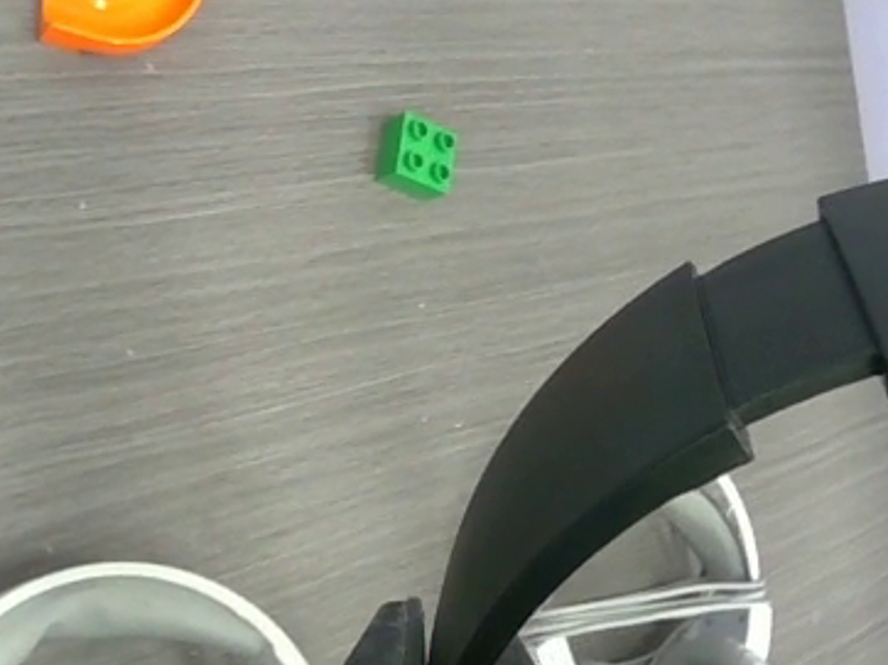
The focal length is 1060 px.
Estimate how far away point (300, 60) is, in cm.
50.0
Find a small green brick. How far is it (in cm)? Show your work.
Position in the image: (418, 150)
Edges: (407, 194), (426, 115)
Span in the image = √((426 − 407)² + (194 − 115)²) = 81 px
Real span ≈ 3.9 cm
Depth = focal length × real span ÷ span in the image = 1060 × 3.9 ÷ 81 = 51.0 cm
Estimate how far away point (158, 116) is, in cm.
45.9
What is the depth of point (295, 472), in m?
0.50
